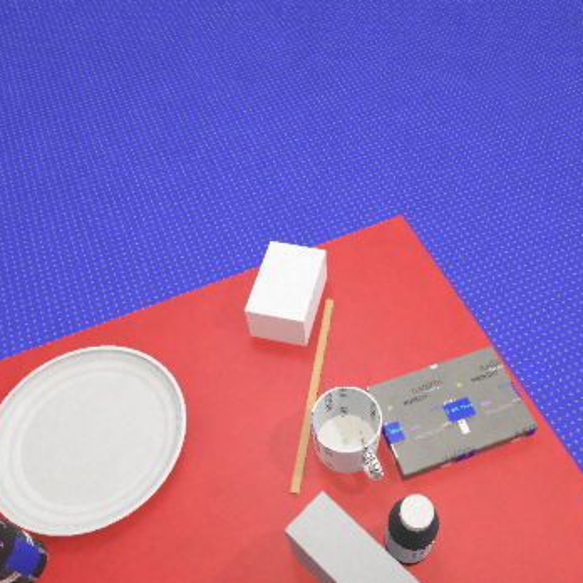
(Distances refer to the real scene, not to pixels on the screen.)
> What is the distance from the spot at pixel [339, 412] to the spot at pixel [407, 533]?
19.4 cm
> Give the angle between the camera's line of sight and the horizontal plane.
54 degrees
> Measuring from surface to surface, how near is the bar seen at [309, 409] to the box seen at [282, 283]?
0.9 cm
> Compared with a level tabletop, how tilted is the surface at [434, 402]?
0 degrees
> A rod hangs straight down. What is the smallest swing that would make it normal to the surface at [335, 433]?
0 degrees
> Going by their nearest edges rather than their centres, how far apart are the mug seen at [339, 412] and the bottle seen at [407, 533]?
3.8 cm
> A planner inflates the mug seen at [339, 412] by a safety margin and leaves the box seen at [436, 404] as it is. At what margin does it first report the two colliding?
0.6 cm
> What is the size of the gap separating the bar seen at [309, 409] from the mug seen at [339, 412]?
0.8 cm
